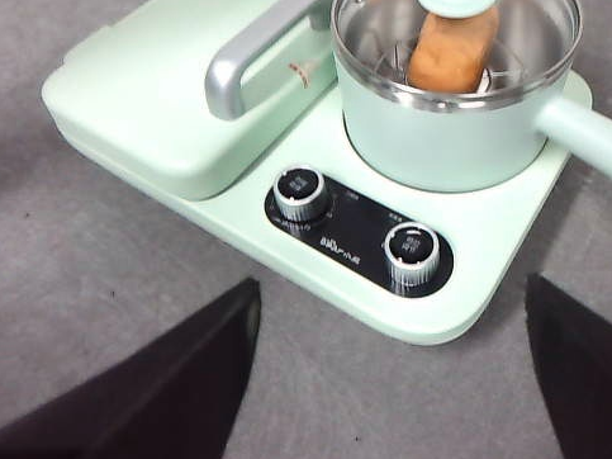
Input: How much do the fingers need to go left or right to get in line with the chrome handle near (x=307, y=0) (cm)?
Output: Left: 6.0 cm.
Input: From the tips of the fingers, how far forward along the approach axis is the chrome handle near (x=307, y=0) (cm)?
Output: About 31.4 cm.
